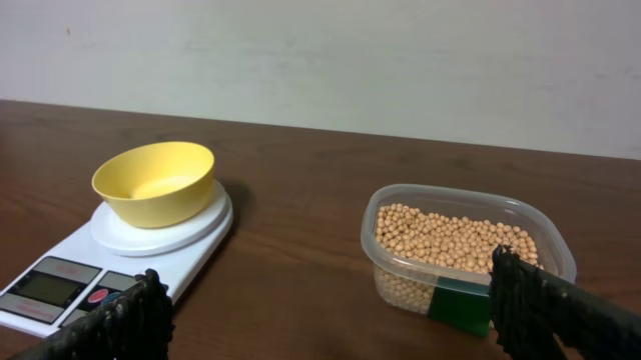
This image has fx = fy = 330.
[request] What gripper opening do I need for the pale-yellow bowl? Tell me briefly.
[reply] It measures about 11.2 cm.
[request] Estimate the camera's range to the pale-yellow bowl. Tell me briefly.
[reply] I'd say 38.3 cm.
